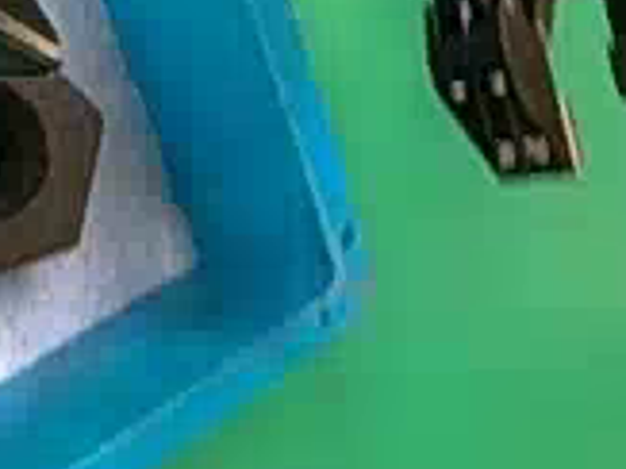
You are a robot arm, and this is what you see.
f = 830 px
Prompt: I'd like to know which is nearer the camera: the bin at x=243, y=197 or the nut at x=21, y=228.
A) the nut
B) the bin
Response: A)

Prompt: Work out how far the surface at x=401, y=240 is from the camera's viewpoint.
A) 52.6 cm
B) 13.7 cm
C) 26.8 cm
D) 103.1 cm
Response: A)

Prompt: What is the direct line distance between the bin at x=243, y=197 and the nut at x=21, y=228?
A) 6.6 cm
B) 9.7 cm
C) 21.3 cm
D) 14.4 cm
Response: B)

Prompt: Estimate how far from the lens the surface at x=455, y=282 is.
A) 55.9 cm
B) 110.5 cm
Response: A)

Prompt: Which lies at the greater depth: the surface at x=240, y=40 or the surface at x=409, y=194?
A) the surface at x=409, y=194
B) the surface at x=240, y=40
Response: A)

Prompt: Measure the surface at x=401, y=240 to the surface at x=347, y=344, straight line.
A) 2.5 cm
B) 5.2 cm
C) 7.6 cm
D) 3.6 cm
Response: C)

